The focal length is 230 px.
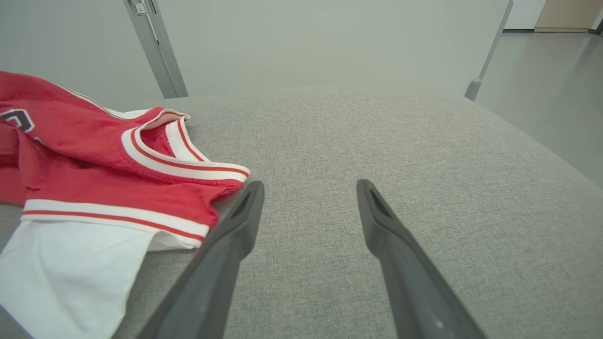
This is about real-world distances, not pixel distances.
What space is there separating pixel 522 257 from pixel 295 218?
0.173 m

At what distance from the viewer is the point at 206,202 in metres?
0.180

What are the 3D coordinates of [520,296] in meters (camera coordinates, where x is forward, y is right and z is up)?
(0.147, 0.147, -0.085)

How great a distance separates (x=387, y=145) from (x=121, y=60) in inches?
28.83

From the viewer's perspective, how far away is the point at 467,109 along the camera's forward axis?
34.3 cm

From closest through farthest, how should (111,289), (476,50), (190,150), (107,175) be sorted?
(111,289), (107,175), (190,150), (476,50)

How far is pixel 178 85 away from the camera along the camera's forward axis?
679mm

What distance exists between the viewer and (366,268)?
0.162m

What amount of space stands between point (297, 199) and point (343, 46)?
0.615 metres

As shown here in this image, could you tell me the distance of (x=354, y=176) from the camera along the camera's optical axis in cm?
22.5

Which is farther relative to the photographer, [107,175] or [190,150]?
[190,150]

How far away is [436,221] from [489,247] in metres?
0.040

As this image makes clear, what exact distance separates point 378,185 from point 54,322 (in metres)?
0.253

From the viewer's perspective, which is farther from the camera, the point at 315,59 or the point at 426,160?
the point at 315,59

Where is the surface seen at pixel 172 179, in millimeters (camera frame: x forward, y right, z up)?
(198, -109, -9)

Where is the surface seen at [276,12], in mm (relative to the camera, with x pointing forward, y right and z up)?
(594, -62, 406)

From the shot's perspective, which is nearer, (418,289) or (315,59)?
(418,289)

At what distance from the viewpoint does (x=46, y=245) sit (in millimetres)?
165

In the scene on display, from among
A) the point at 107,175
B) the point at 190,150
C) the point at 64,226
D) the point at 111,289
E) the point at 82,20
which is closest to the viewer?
the point at 111,289

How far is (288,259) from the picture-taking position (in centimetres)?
16.6

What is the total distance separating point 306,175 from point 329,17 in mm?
573

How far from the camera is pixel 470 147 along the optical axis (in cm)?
26.3

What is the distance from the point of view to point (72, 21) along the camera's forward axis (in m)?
0.542
